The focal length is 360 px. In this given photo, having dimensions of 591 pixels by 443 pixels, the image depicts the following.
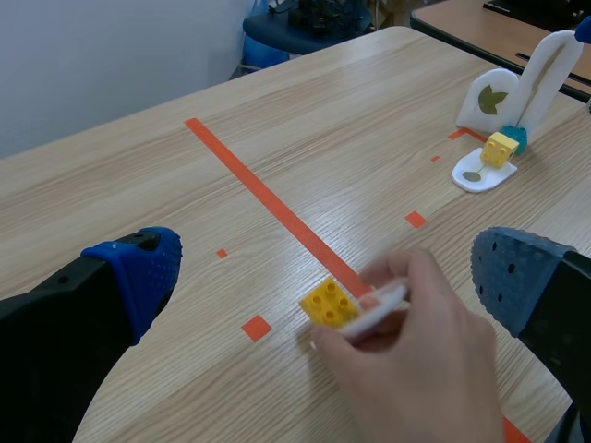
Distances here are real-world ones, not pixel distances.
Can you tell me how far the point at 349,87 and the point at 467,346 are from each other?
0.500 meters

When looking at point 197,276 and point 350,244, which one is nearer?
point 197,276

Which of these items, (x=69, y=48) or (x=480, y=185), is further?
(x=69, y=48)

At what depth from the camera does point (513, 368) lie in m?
0.306

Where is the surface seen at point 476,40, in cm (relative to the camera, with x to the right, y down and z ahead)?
(36.7, -39.1, 74.1)

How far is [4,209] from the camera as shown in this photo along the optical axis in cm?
40.5

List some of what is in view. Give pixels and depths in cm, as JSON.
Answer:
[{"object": "white leaf card", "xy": [379, 316], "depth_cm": 24.6}]

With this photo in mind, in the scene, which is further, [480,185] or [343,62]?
[343,62]

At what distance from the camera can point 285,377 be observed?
29.6 centimetres

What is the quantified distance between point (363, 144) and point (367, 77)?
0.191 m

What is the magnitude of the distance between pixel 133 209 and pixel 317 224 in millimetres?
209

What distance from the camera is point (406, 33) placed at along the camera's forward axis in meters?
0.750

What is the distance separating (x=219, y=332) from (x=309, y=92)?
1.371 feet

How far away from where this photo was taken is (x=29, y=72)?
32.35 inches

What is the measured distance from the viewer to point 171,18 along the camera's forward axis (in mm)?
1264

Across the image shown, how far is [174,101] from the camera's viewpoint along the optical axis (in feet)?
1.819

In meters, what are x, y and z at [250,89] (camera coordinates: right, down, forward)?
(-0.078, -0.227, 0.585)

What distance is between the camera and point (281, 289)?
0.350 meters
